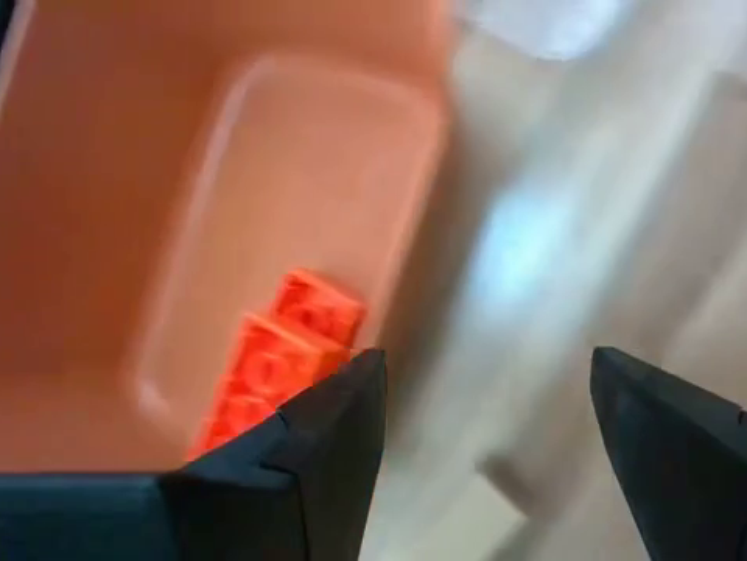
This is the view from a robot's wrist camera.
Quick check: fingertips to the orange block at <315, 303>, along the approach axis, how far, in inches? No need to be exact.
3 inches
Is the orange block at <315, 303> on the gripper's right or left side?
Options: right | left
left
What's the camera's distance to the orange tray at <210, 142>?
Options: 5 inches | 16 inches | 9 inches
9 inches
Report the horizontal and vertical correction that brings the gripper in line with the orange tray at <210, 142>.
Options: left: 5 inches, down: 2 inches | right: 5 inches, down: 2 inches | right: 5 inches, up: 2 inches | left: 5 inches, up: 2 inches
left: 5 inches, up: 2 inches
